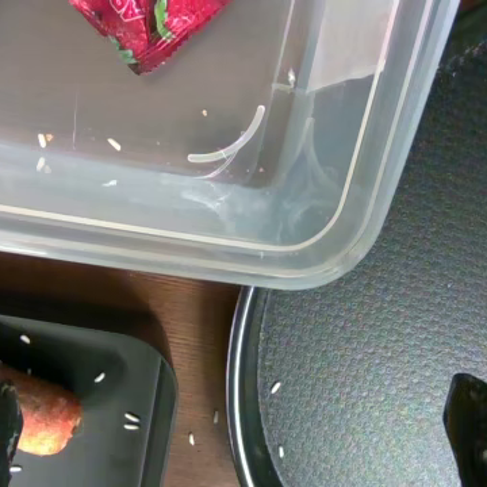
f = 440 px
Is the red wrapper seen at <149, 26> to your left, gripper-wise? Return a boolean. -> true
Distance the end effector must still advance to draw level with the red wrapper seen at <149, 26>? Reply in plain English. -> 114 mm or so.
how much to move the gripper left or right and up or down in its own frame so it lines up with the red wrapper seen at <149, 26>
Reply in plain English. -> The gripper should go 32 mm left and 73 mm up.
